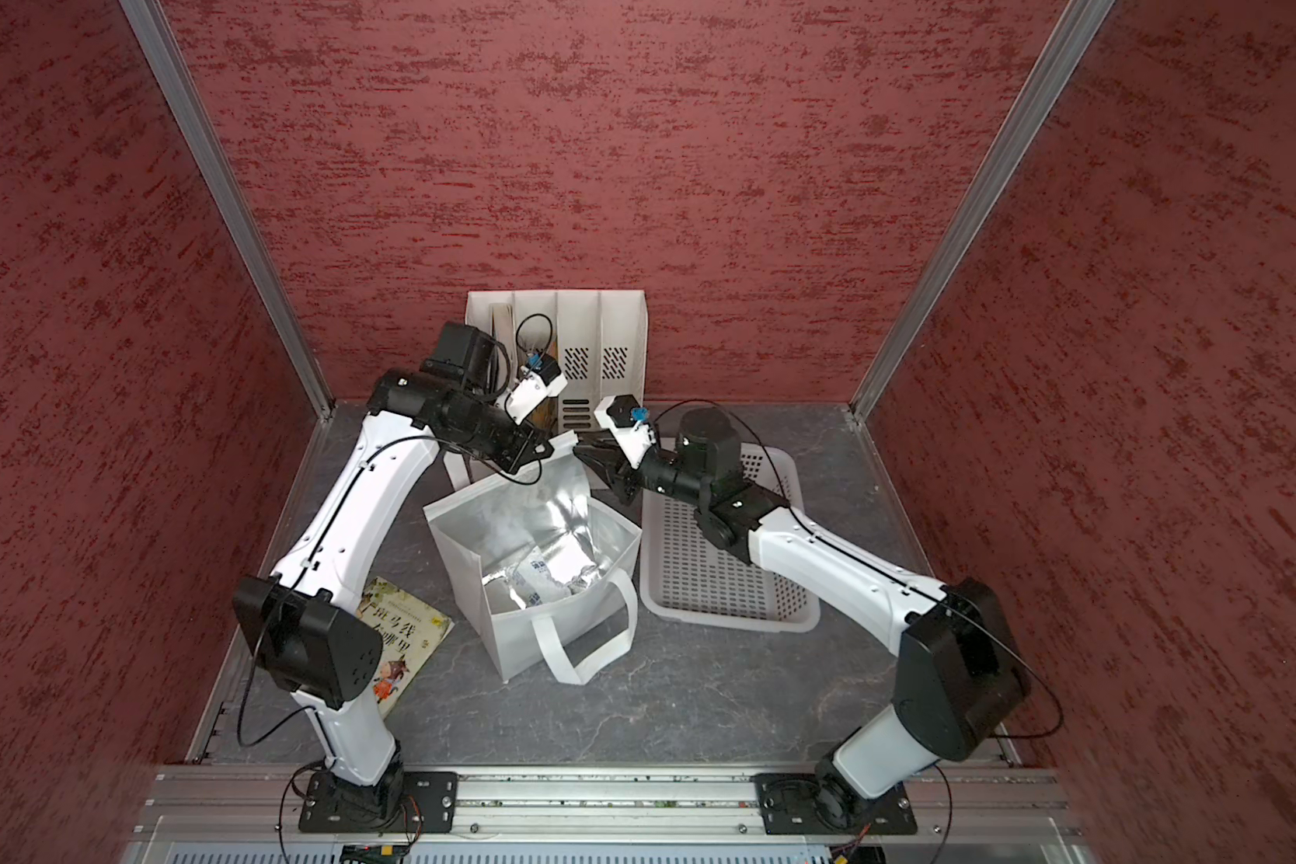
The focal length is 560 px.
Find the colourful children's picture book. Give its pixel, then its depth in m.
(411, 632), 0.903 m
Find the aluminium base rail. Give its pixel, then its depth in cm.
(544, 848), 74.8 cm
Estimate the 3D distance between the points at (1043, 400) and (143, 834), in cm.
136.0
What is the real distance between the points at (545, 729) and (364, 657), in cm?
41.5
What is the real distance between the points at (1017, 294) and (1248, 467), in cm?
38.7
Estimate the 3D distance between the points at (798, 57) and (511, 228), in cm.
47.6
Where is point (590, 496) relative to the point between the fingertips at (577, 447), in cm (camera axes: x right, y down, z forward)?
1.7, 6.7, -1.7
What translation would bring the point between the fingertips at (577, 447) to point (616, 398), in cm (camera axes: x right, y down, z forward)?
4.5, -5.6, -10.8
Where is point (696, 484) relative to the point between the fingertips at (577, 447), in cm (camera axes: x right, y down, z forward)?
14.1, 4.6, -10.8
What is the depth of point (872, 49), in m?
0.756
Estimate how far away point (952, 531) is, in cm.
99.0
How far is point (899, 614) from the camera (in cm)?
47.2
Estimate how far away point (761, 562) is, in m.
0.608
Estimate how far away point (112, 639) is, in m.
0.692
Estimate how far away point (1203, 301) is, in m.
0.599
